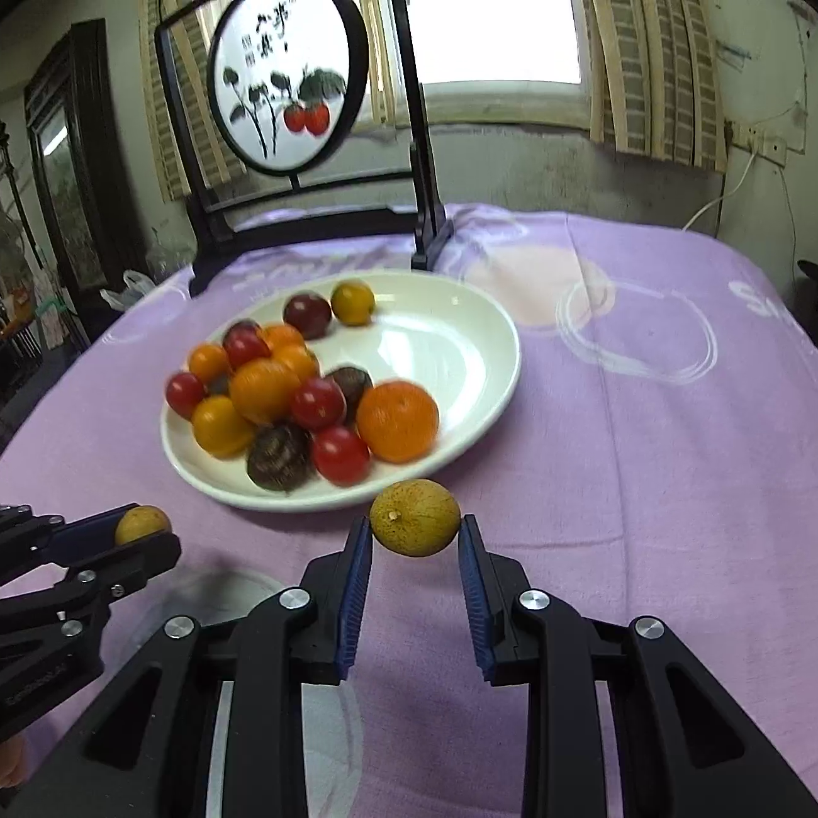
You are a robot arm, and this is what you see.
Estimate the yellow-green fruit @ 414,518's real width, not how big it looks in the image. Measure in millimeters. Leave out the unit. 25
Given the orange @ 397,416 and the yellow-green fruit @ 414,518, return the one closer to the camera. yellow-green fruit
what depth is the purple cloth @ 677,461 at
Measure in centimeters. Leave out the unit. 19.0
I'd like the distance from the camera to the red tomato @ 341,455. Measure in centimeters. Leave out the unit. 19.1
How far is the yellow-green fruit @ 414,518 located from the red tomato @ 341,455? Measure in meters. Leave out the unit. 0.090
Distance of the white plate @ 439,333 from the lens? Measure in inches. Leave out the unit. 11.6
